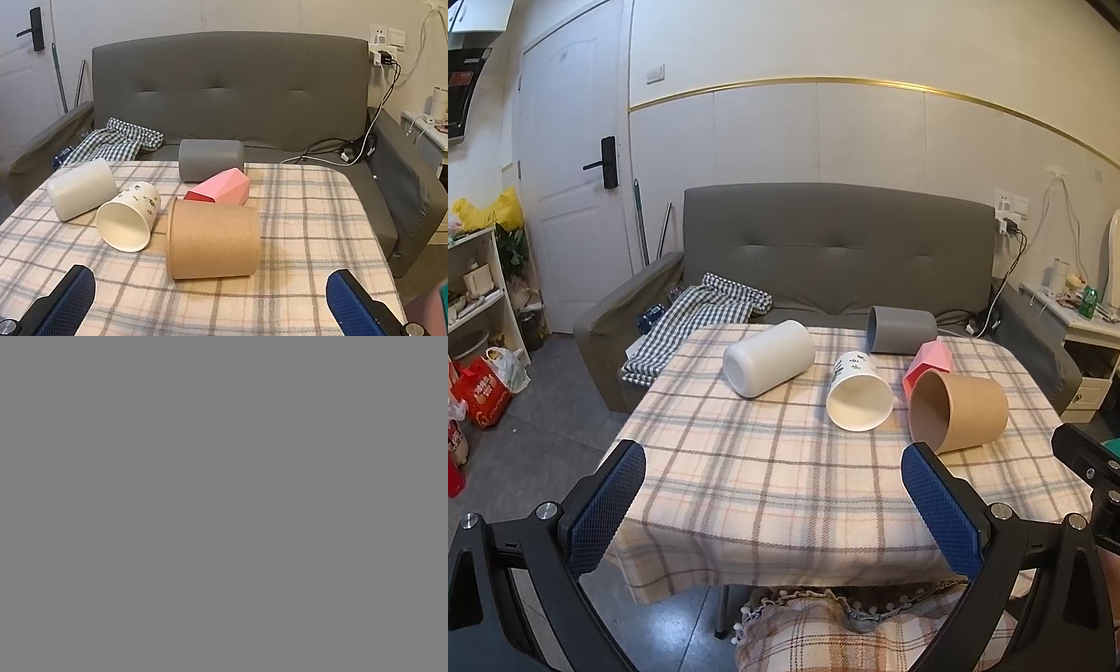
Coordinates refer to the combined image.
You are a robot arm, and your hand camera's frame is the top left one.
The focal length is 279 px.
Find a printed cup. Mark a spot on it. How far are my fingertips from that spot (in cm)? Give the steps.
Where the fingertips would meet: pixel (214, 265), depth ≈ 12.9 cm
Printed cup: pixel (130, 217), depth ≈ 32.2 cm
Ahead = object depth − fingertip depth = 32.2 − 12.9 = 19.3 cm
Right of the fingertips ≈ -9.8 cm
Down from the fingertips ≈ -0.2 cm
Distance = √(ahead² + right² + down²) = √(19.3² + (-9.8)² + (-0.2)²) = 21.6 cm
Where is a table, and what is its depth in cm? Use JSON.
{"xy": [212, 328], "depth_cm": 24.0}
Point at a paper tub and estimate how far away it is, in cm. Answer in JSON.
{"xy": [212, 239], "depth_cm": 24.8}
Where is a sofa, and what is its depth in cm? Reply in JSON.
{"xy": [230, 88], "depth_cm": 99.9}
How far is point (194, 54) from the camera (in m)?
0.98
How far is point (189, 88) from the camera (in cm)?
103.2
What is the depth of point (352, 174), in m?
0.87
